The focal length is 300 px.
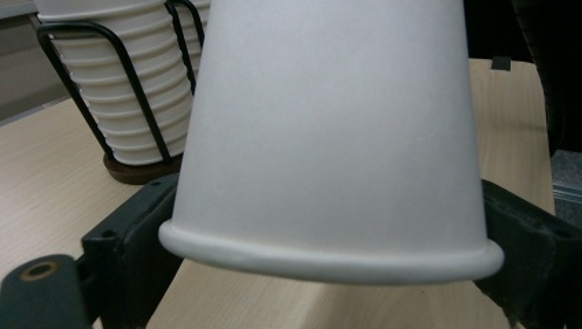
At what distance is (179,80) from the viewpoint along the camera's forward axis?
246 mm

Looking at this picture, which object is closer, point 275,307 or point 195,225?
point 195,225

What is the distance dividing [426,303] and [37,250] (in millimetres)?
256

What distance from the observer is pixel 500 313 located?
5.62 inches

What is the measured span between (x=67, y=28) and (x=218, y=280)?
18.9 cm

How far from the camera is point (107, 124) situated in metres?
0.239

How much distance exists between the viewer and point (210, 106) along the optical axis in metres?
0.063

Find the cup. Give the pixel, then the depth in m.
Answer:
(330, 137), 0.053 m

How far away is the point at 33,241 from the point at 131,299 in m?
0.219

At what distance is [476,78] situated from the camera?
36.0 cm

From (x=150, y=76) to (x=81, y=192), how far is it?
4.93 inches

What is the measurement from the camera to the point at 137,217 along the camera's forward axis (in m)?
0.068

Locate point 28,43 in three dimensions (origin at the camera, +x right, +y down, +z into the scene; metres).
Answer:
(-1.113, -0.515, 1.257)

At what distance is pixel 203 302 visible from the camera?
16.5cm

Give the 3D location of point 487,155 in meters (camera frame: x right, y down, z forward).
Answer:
(0.162, -0.007, 0.241)

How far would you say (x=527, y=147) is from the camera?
0.244m

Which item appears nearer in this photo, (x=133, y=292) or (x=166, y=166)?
(x=133, y=292)

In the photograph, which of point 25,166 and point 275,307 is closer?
point 275,307
